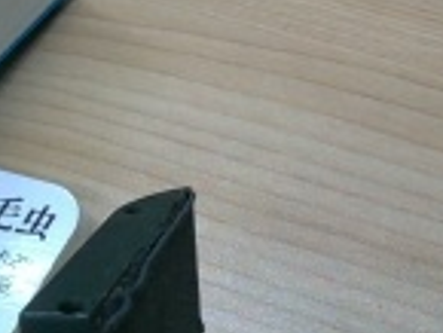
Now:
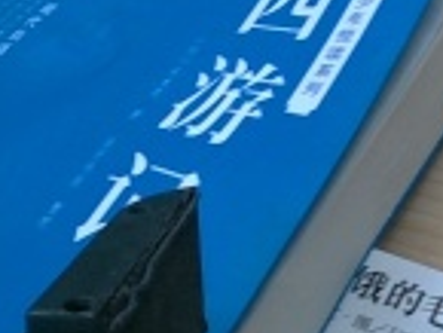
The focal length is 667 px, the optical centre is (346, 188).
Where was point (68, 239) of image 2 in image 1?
out of view
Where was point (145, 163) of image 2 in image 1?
out of view
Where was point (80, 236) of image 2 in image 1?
out of view
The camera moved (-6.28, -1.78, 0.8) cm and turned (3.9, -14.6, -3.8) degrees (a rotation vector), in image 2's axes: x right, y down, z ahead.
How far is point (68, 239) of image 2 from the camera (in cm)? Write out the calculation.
In image 1: out of view, so can't triangulate
Depth by eye ≈ 13.4 cm
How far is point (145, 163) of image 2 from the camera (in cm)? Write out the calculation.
In image 1: out of view, so can't triangulate
Depth by eye ≈ 14.3 cm
